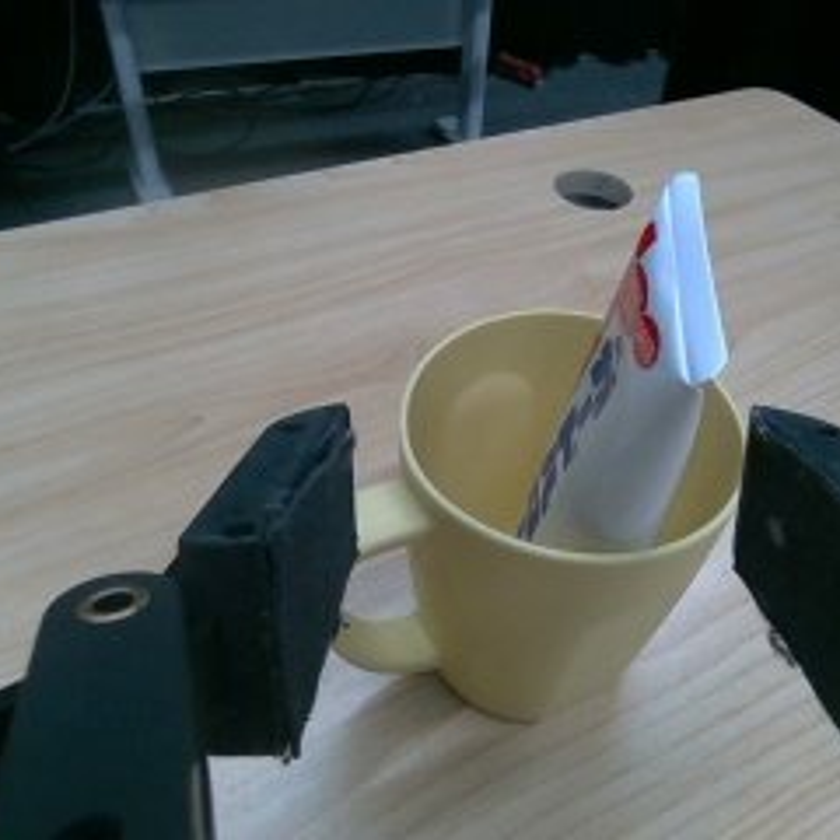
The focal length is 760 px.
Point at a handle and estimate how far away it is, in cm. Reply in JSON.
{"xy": [390, 642], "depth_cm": 22.1}
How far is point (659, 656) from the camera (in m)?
0.256
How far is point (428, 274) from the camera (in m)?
0.396
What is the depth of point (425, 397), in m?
0.203
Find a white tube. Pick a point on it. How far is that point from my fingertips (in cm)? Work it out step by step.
Where the fingertips would meet: at (541, 471), depth ≈ 11.4 cm
White tube: at (631, 376), depth ≈ 13.7 cm
Ahead = object depth - fingertip depth = 13.7 - 11.4 = 2.3 cm
Right of the fingertips ≈ 1.8 cm
Down from the fingertips ≈ -1.5 cm
Distance = sqrt(ahead^2 + right^2 + down^2) = sqrt(2.3^2 + 1.8^2 + (-1.5)^2) = 3.3 cm
